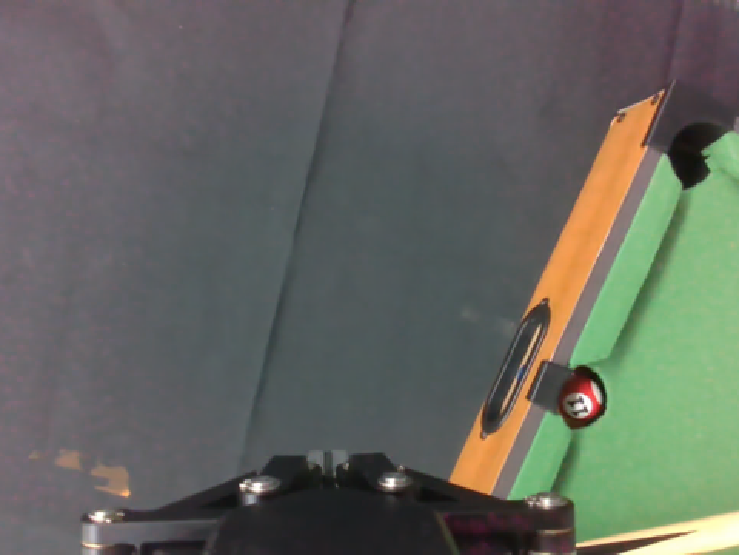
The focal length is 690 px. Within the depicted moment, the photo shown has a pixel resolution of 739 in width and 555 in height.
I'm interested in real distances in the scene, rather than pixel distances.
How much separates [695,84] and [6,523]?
0.502 metres

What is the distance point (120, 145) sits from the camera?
415 mm

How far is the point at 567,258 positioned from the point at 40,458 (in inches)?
13.02

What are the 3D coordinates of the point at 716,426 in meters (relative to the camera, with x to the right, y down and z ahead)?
(0.192, 0.082, 0.395)

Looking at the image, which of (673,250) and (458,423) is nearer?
(673,250)

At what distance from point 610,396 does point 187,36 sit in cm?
32.5

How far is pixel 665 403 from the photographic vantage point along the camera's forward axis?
1.284 ft

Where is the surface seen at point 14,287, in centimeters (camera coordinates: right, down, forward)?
(-21.0, 0.6, 40.6)

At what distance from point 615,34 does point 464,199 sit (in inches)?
5.71

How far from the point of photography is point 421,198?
43.4cm

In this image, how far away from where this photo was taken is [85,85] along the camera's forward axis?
1.359 feet

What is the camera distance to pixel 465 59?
0.440 m

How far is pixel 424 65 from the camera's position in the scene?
0.437 metres

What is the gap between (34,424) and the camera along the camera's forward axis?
1.328 ft

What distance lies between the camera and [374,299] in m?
0.429

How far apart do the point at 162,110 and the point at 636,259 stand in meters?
0.285

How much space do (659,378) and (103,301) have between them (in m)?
0.321

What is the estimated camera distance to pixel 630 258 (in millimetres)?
371

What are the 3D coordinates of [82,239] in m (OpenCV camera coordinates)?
(-0.172, -0.023, 0.411)

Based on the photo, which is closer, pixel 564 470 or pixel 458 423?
pixel 564 470

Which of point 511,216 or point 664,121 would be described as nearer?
point 664,121
